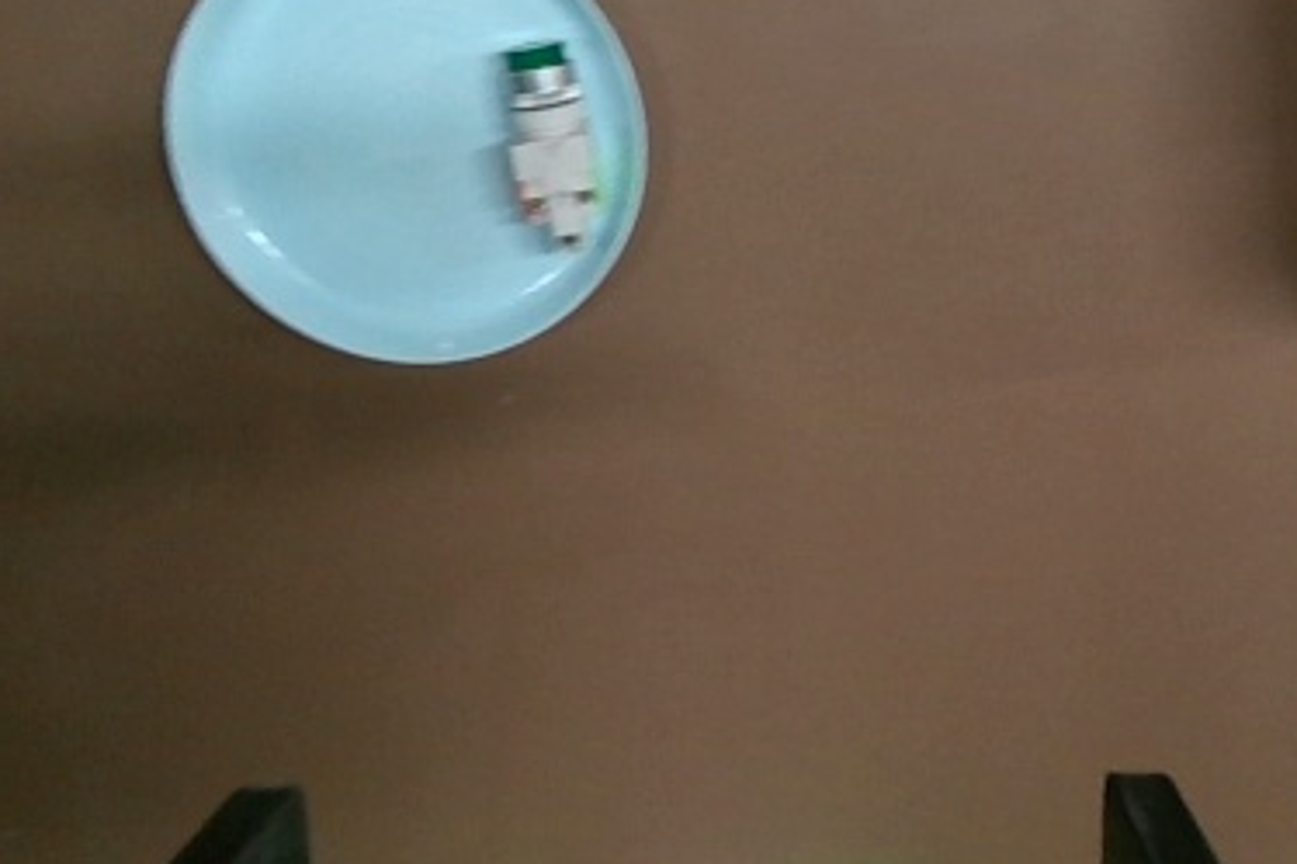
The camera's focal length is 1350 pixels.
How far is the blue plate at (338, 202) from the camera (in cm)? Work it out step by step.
Actual size ≈ 18.9 cm
Edges: (171, 56), (639, 212)
Size in pixels = √((639 − 171)² + (212 − 56)²) = 493 px
Distance = focal length × actual size ÷ size in pixels = 1350 × 18.9 ÷ 493 = 51.8 cm
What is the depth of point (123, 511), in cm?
58.9
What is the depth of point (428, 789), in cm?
64.9
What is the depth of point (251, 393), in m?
0.575
